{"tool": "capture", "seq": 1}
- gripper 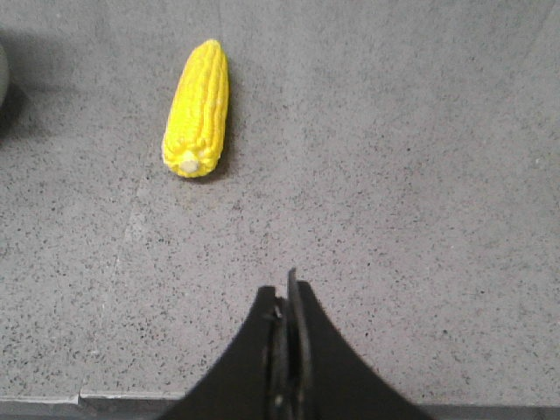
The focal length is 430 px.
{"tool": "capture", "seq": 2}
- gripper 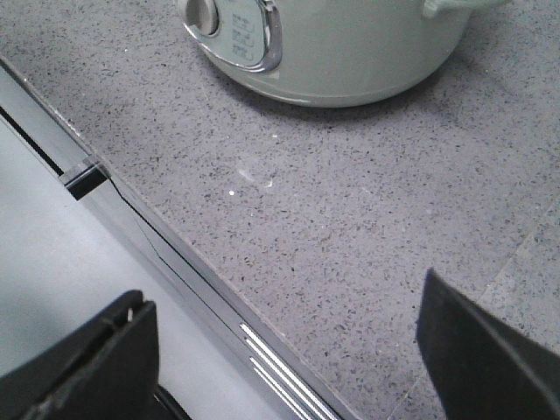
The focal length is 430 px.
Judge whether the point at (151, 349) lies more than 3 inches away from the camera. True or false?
True

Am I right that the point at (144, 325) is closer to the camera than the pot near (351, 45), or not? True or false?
True

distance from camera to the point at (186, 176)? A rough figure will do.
Approximately 13 inches

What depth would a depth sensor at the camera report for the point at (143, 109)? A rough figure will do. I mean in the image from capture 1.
Approximately 17 inches

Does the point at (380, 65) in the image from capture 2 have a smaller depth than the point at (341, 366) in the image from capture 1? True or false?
False

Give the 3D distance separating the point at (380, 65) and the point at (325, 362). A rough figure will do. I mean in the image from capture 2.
Approximately 8 inches

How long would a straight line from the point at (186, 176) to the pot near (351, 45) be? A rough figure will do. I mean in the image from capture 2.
Approximately 6 inches

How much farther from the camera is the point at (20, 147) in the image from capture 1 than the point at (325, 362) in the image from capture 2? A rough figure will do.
5 inches

